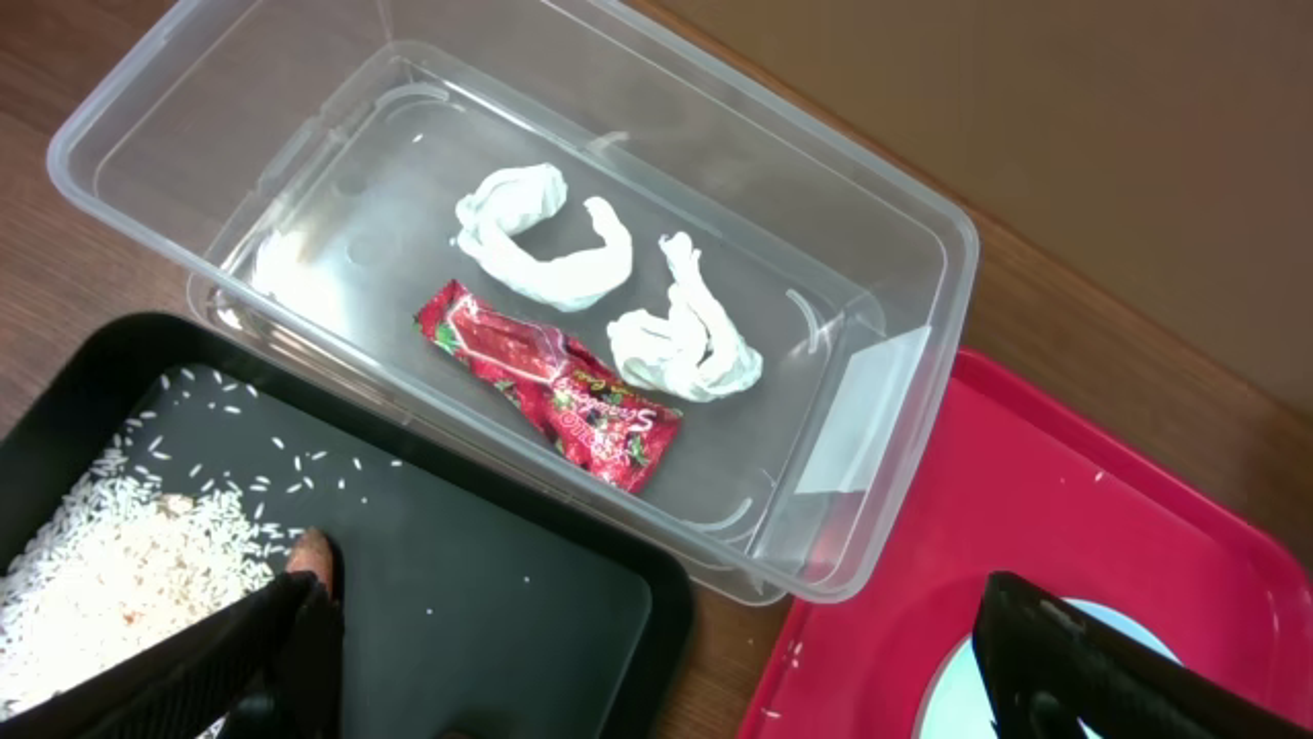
<question>What's the span of the red wrapper located at column 604, row 423 along its longest direction in metres? Roughly is fine.</question>
<answer>About 0.13 m</answer>
<question>Would the red wrapper located at column 604, row 423 make it through a 0.08 m-wide passage?</question>
<answer>Yes</answer>
<question>Determine the distance from the black tray located at column 518, row 606 to the red wrapper located at column 604, row 423. Report lengths in metres. Roughly is fine.</question>
<answer>About 0.09 m</answer>
